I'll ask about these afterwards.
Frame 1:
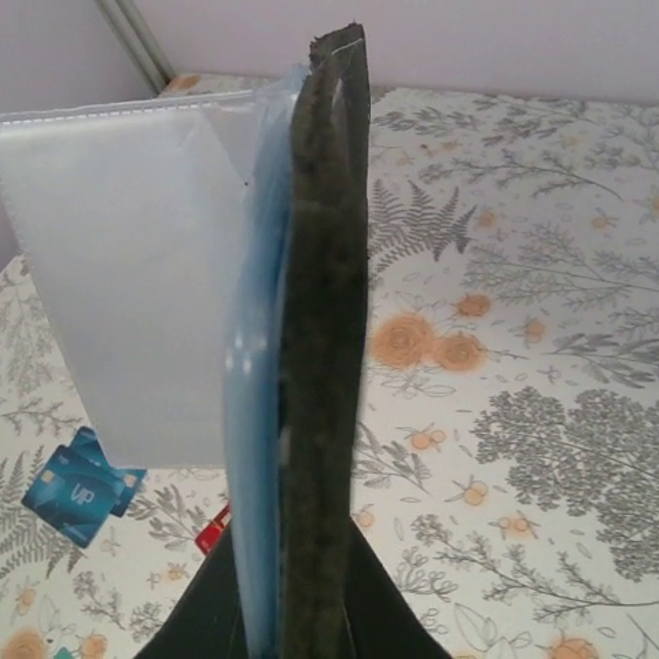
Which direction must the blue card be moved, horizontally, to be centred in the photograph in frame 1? Right
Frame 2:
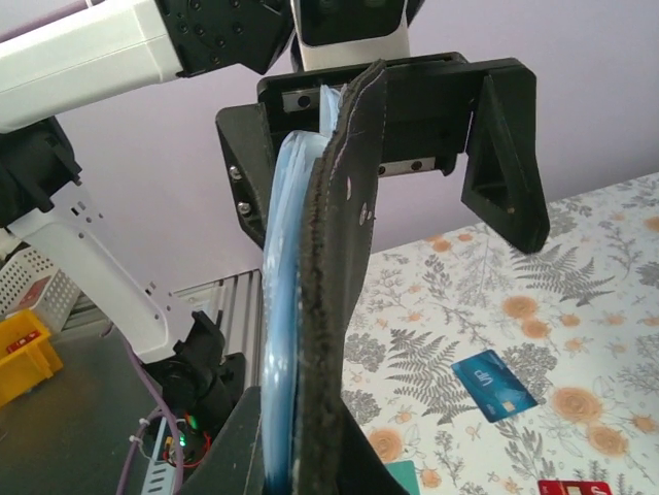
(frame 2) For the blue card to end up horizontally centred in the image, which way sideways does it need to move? Left
